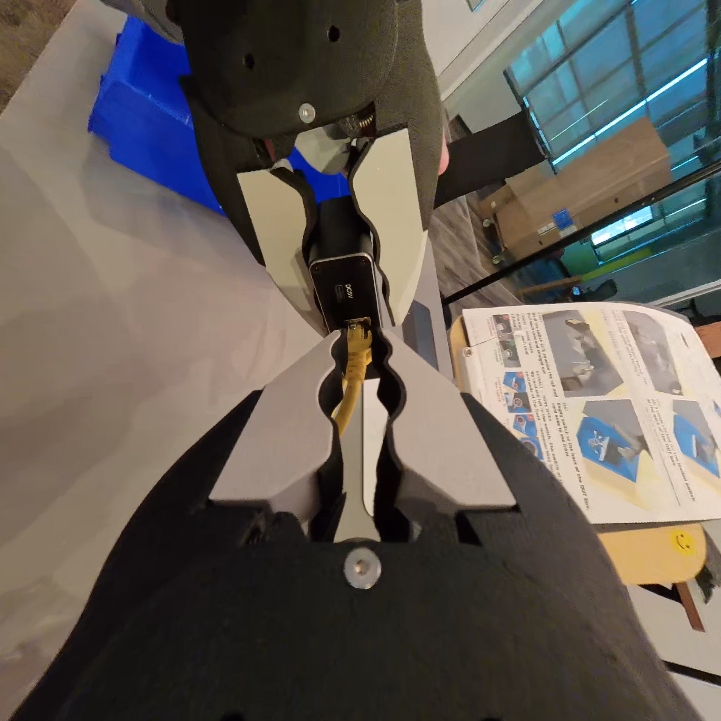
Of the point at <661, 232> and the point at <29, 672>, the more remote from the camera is the point at <661, 232>.
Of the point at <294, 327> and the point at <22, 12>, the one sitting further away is the point at <22, 12>.
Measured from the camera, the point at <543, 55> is 4119 mm away.
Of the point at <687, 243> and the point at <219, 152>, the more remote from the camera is the point at <687, 243>.
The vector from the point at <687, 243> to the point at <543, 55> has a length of 3143 mm.
